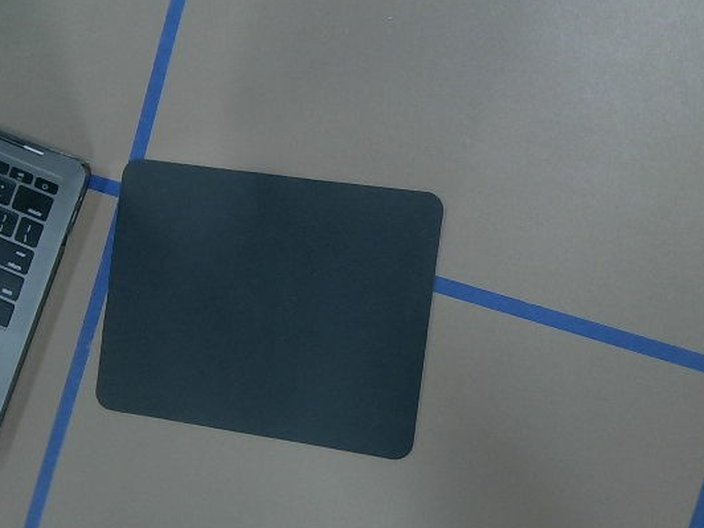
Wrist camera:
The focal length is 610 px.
the spot at 11,361 z-depth: 41 centimetres
the spot at 25,74 distance from lens: 42 centimetres
viewer distance to the spot at 314,135: 39 centimetres
sensor-to-spot at 367,197 distance: 38 centimetres
